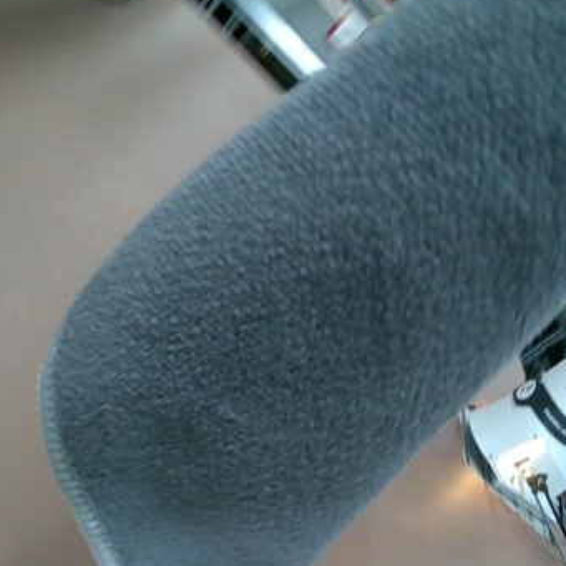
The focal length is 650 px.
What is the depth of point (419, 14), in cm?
15.2
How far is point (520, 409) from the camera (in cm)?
100.4
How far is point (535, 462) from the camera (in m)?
1.005
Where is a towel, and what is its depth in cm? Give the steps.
Position in the image: (347, 307)
Edges: (277, 107), (522, 344)
Size in pixels = sqrt((522 - 277)^2 + (344 - 107)^2) = 341 px
Physical size: about 8.4 cm
Distance from the camera = focal length * physical size / size in pixels = 650 * 8.4 / 341 = 16.0 cm
